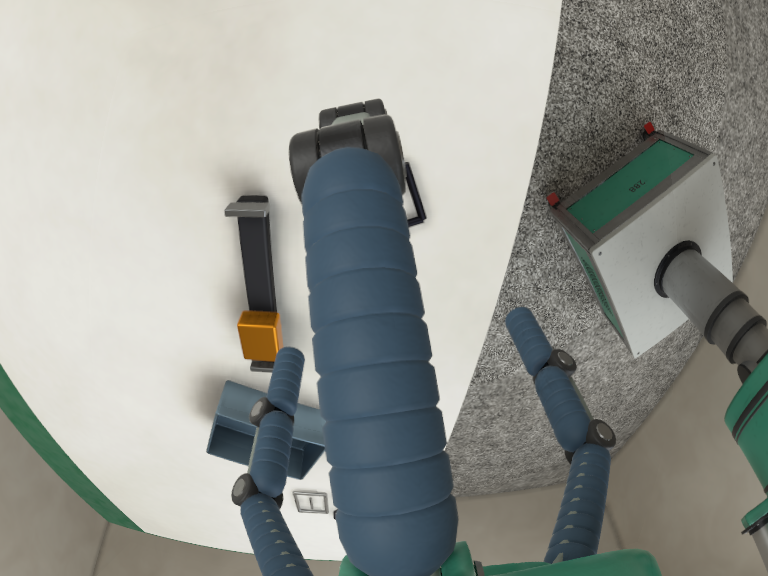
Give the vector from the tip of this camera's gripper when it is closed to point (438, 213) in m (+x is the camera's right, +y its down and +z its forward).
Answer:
(0.040, -0.057, 0.120)

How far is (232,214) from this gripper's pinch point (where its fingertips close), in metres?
0.148

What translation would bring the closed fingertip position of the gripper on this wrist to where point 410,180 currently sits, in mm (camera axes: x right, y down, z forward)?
(16, -77, 97)

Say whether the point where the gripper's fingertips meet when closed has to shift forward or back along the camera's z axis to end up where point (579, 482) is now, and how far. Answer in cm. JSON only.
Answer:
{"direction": "back", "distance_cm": 7.3}

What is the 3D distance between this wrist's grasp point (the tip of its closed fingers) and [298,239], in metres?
0.152

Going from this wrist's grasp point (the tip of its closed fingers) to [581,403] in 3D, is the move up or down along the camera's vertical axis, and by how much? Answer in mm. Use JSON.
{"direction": "down", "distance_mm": 51}

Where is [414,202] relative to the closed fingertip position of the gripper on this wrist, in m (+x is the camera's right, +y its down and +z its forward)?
(0.020, -0.063, 0.108)

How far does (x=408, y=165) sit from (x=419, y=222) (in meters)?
0.048

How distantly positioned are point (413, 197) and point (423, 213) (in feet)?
0.052

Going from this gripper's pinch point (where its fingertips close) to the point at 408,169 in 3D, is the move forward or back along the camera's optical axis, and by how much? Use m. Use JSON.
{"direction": "forward", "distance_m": 0.092}

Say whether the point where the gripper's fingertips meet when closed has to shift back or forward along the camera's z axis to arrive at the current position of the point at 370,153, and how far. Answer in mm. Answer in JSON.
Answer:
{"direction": "back", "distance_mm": 122}

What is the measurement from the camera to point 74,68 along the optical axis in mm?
196

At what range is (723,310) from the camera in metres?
0.646

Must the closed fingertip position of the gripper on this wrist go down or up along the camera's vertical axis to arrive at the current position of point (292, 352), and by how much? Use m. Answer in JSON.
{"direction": "down", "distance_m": 0.037}

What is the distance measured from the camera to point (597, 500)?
94 mm

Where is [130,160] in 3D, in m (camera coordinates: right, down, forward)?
(-0.210, -0.106, 0.250)

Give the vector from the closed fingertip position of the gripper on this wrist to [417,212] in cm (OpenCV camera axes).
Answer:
(2.2, -5.6, 11.3)

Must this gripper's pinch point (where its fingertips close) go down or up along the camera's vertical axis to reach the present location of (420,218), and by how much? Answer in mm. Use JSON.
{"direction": "up", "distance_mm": 52}

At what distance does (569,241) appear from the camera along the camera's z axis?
3.479 feet
